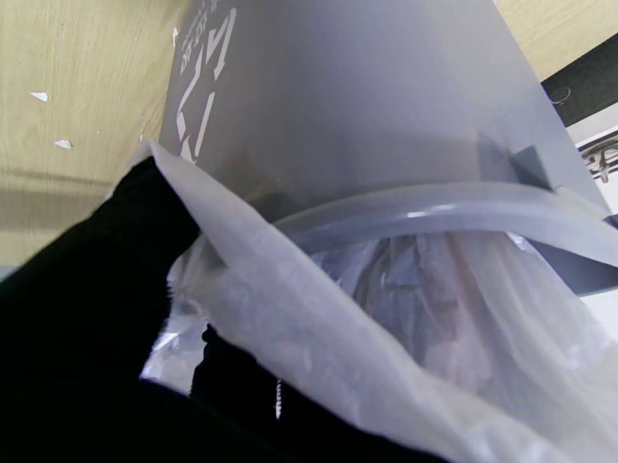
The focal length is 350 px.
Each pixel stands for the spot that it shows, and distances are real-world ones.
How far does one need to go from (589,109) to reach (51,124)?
1.868 ft

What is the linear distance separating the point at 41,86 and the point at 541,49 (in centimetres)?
48.5

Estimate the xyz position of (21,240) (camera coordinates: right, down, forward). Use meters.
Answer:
(-0.523, 0.016, 0.607)

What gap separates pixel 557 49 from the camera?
0.369 m

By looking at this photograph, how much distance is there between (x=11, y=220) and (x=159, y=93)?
40.2 centimetres

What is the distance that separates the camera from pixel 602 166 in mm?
372

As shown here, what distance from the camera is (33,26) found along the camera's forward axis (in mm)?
257

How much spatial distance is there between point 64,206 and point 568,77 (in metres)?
0.683

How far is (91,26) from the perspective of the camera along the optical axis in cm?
26.5

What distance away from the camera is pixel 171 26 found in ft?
0.910

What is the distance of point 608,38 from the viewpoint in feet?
1.191

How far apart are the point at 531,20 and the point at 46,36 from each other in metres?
0.415

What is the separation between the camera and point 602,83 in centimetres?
37.6

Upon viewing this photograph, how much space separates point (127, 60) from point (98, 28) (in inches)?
1.33

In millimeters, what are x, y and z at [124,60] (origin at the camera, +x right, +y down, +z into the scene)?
(-162, -150, 299)

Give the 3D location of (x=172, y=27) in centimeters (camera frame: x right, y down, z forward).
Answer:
(-11.0, -16.5, 27.9)

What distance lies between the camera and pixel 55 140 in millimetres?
380

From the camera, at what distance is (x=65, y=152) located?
0.401 meters
